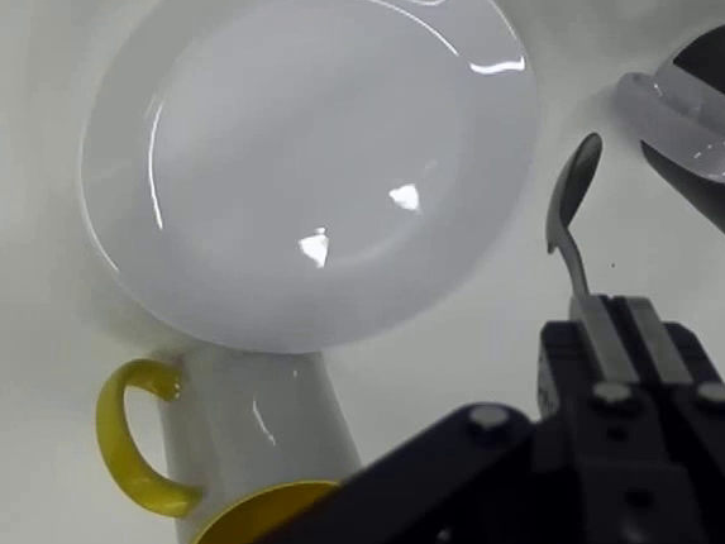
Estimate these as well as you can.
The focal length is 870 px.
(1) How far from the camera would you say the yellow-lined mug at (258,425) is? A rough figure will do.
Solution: roughly 14 inches
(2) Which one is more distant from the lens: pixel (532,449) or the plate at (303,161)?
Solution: the plate at (303,161)
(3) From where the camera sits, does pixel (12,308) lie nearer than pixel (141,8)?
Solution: nope
